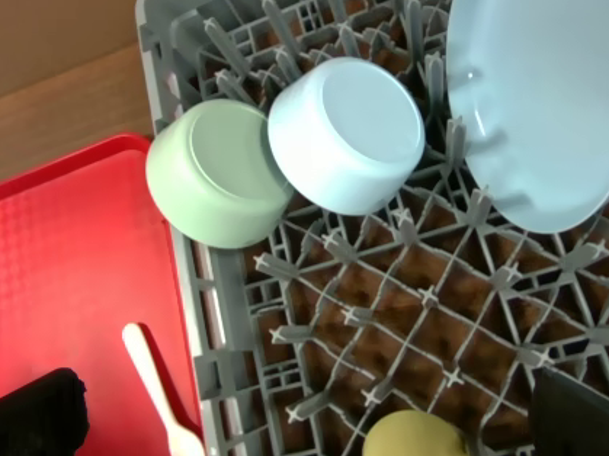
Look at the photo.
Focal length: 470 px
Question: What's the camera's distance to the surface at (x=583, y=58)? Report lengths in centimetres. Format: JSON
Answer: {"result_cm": 25.1}

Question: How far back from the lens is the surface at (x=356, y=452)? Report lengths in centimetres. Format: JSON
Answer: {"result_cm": 36.7}

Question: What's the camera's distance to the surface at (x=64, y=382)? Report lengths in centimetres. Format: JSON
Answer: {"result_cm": 8.8}

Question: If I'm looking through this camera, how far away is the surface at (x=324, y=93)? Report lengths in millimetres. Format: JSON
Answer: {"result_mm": 314}

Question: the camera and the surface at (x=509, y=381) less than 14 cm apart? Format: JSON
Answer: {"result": false}

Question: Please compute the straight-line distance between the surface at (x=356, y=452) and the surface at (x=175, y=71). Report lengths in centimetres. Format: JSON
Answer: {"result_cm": 35.8}

